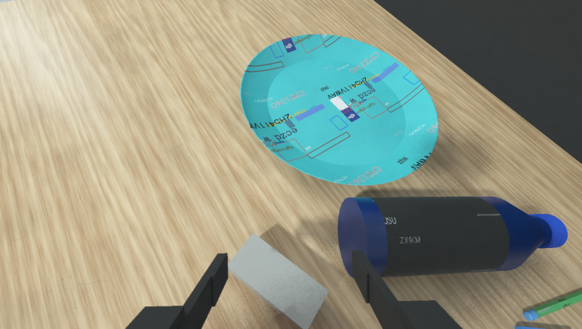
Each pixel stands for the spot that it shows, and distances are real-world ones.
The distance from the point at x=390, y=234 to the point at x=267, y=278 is 9 cm.
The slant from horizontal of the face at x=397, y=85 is 24°.
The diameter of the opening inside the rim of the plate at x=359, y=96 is 23 cm.
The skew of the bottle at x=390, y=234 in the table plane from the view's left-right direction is 4°.
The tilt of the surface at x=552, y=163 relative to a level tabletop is 0°.
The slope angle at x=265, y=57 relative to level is 30°.
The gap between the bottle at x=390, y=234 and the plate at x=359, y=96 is 2 cm.
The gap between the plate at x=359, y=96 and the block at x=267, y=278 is 7 cm.
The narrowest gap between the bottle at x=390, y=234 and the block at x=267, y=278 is 2 cm.
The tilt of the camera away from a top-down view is 32°.
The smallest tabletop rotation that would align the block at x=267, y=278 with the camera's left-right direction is 35°.
